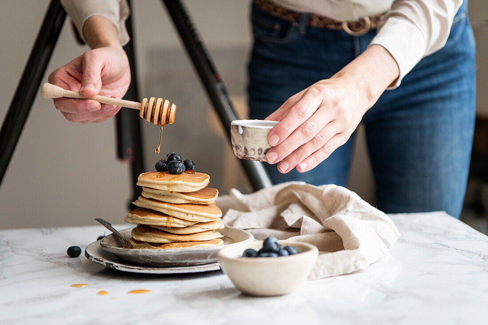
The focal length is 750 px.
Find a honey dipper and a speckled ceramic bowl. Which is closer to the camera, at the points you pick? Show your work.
Honey dipper: pixel (145, 107), depth ≈ 91.6 cm
Speckled ceramic bowl: pixel (268, 268), depth ≈ 75.7 cm
Comparison: 75.7 < 91.6
Answer: speckled ceramic bowl
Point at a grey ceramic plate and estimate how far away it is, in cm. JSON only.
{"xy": [171, 253], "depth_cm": 82.8}
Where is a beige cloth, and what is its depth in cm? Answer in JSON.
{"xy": [315, 223], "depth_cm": 98.0}
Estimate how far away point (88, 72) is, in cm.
96.1
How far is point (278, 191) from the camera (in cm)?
110.1
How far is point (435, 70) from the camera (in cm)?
125.7
